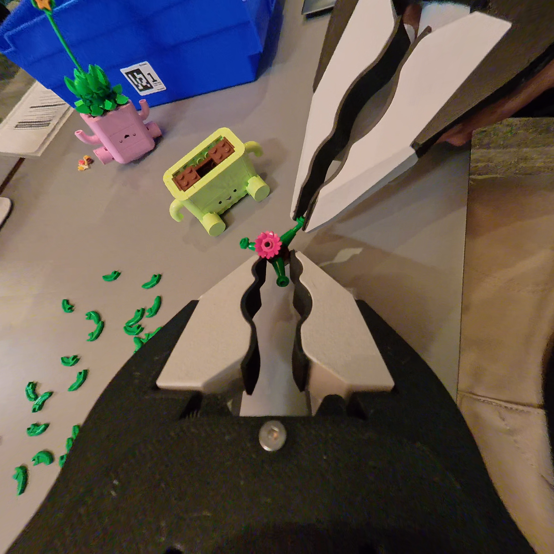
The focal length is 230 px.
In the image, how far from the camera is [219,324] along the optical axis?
83mm

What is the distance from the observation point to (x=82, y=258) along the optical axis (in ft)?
0.800

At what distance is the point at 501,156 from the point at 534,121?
0.171 m

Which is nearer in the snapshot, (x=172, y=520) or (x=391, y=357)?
(x=172, y=520)

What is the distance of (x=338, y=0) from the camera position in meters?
0.108

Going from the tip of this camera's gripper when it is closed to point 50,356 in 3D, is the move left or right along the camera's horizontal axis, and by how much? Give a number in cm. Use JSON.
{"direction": "left", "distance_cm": 20.4}

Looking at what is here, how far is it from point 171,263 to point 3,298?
221 millimetres

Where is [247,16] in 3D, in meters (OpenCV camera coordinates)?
(-0.026, -0.230, 0.206)

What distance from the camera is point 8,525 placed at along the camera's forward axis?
0.544 ft

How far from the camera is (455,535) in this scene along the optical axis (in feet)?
0.125

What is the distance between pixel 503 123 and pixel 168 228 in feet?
4.119

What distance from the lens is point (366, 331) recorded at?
0.081m

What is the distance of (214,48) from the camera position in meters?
0.233

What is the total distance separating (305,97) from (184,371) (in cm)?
26.7

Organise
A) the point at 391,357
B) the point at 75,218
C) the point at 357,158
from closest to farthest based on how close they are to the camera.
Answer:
1. the point at 391,357
2. the point at 357,158
3. the point at 75,218

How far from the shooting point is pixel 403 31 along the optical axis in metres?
0.097

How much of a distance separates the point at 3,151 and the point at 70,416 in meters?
0.495

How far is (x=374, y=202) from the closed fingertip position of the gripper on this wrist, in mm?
84

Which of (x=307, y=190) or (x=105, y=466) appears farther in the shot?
(x=307, y=190)

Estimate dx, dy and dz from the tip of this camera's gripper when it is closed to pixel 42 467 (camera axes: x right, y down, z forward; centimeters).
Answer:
(-17.5, 15.7, 2.1)

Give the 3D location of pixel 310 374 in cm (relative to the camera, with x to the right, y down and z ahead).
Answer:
(1.0, 2.9, 7.0)

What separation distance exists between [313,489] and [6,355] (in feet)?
1.079

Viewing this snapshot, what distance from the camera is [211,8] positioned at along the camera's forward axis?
20.3 centimetres

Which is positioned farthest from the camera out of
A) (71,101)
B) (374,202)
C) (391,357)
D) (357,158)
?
(71,101)

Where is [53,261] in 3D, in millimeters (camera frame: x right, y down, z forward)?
(-246, -17, 256)

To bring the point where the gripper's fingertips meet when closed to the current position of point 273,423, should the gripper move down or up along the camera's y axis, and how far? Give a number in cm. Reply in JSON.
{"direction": "down", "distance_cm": 4.7}

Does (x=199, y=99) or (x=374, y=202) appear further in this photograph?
(x=199, y=99)
